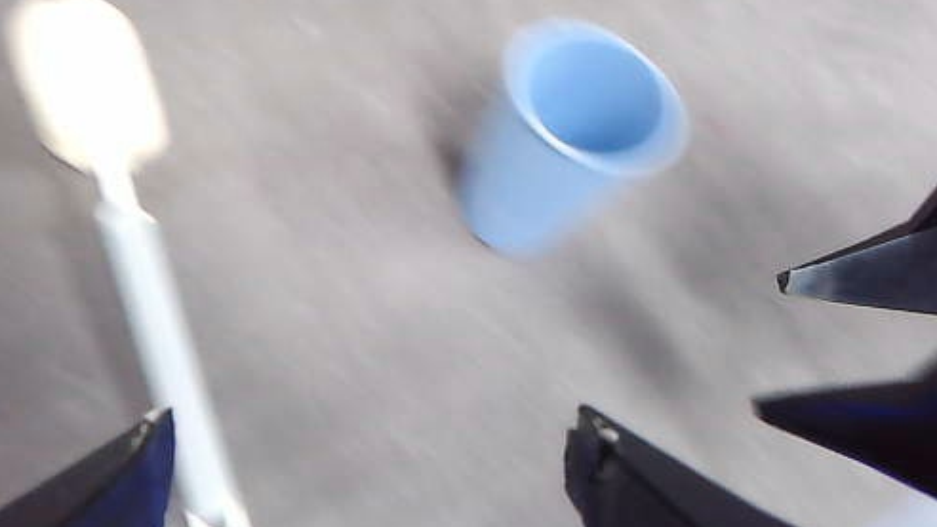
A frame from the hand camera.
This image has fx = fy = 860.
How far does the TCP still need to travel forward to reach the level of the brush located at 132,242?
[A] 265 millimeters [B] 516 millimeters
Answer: A
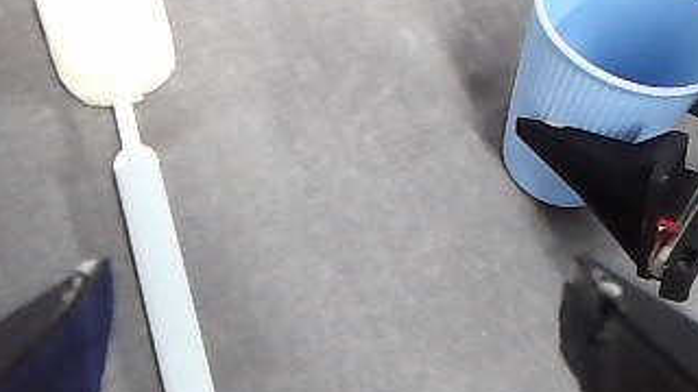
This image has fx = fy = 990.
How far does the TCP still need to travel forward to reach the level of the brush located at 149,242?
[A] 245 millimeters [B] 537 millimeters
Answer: A
